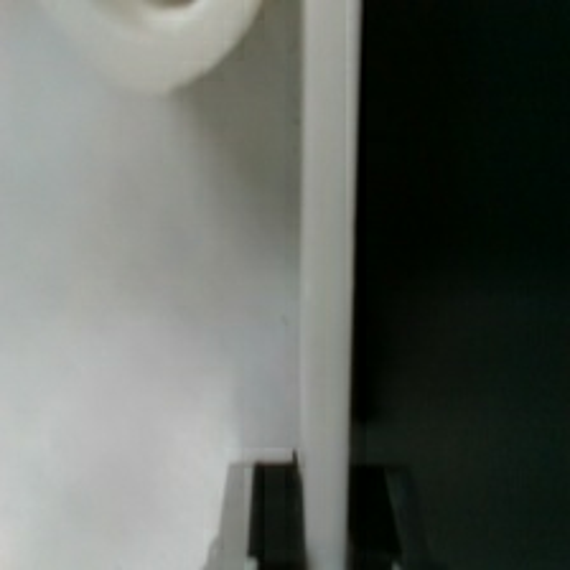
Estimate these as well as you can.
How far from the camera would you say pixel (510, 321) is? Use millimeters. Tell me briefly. I'd say 88 mm.
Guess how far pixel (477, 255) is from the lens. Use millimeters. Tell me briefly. Looks like 86 mm.
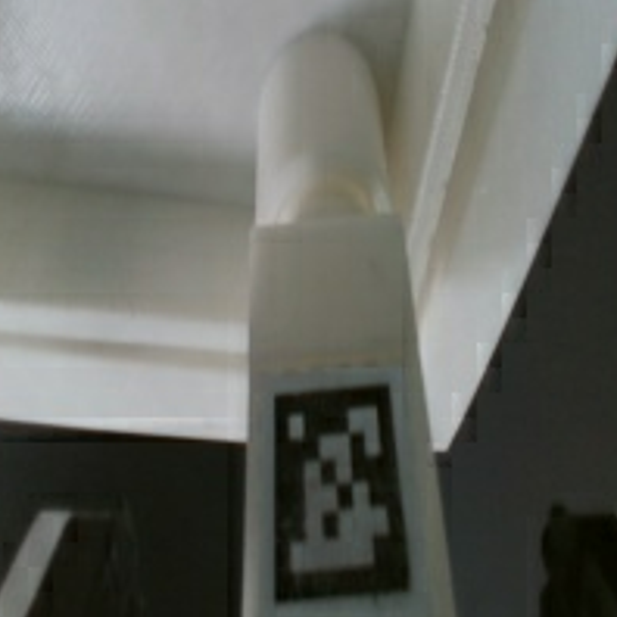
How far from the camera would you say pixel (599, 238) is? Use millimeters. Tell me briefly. I'd say 161 mm.
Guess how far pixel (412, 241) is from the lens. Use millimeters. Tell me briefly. Looks like 118 mm.
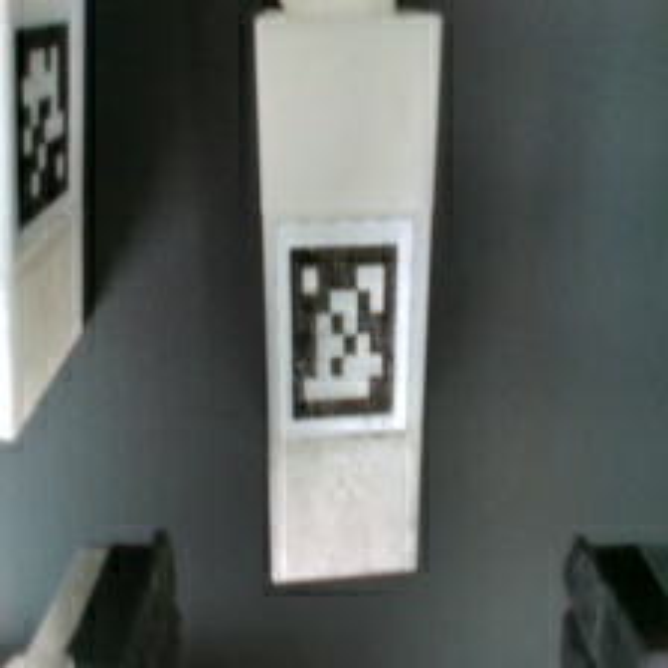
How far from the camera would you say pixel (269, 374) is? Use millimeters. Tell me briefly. I'd say 88 mm.
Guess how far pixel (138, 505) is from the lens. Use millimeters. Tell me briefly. Looks like 125 mm.
